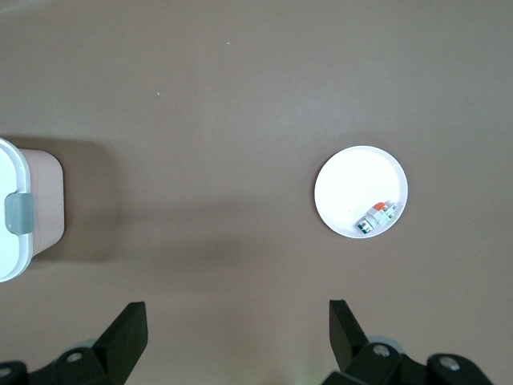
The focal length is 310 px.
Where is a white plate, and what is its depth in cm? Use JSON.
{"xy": [352, 180], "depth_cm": 62.4}
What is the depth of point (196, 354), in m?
0.68
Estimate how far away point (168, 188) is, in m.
0.63
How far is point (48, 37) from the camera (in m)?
0.59
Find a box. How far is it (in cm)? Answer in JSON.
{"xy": [12, 212], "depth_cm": 47.4}
